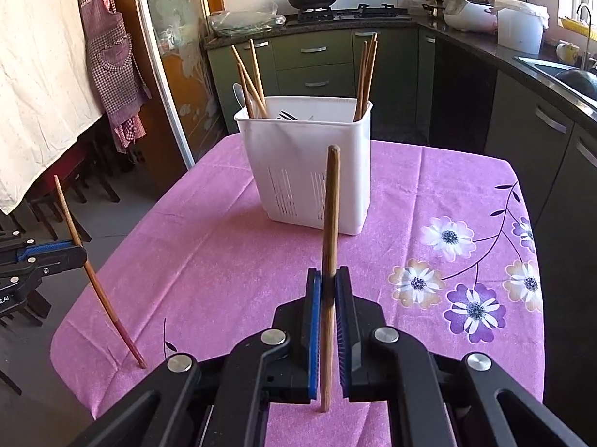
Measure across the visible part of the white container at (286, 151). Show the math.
Actual size ≈ 16.0 cm
Edge pixels: (300, 225), (303, 96)
Apparent size = sqrt((303 - 300)^2 + (225 - 96)^2) = 129 px
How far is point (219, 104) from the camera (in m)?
1.812
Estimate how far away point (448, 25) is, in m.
1.318
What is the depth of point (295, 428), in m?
0.206
